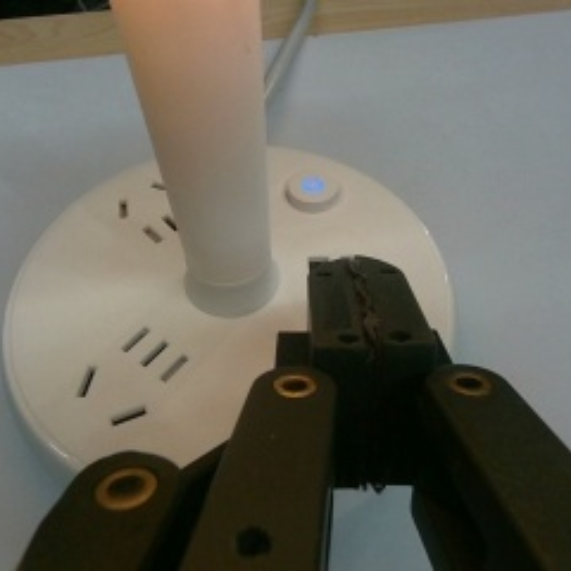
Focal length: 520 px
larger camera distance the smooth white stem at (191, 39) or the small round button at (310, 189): small round button
